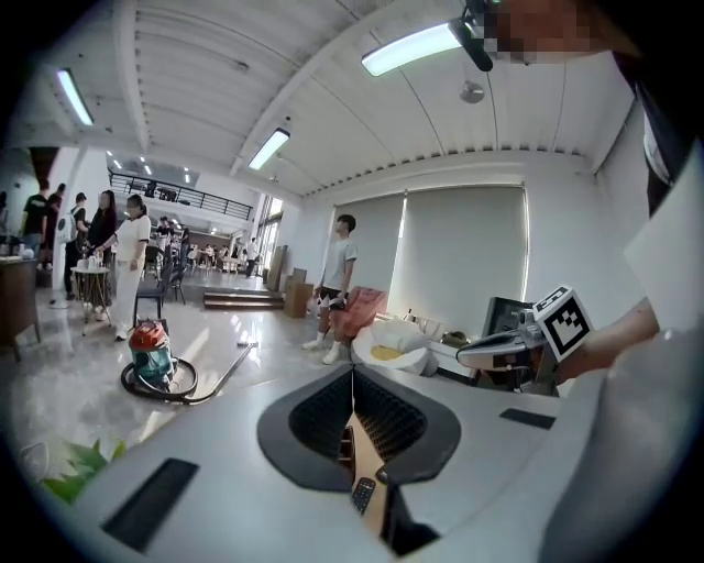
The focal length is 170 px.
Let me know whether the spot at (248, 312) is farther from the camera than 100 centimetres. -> Yes
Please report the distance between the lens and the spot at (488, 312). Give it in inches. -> Approx. 52.4 inches
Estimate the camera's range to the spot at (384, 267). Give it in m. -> Approx. 2.695 metres
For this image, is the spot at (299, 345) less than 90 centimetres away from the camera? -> No
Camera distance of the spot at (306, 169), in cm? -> Approx. 277.9 centimetres
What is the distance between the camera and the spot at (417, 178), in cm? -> Approx. 226.6 centimetres
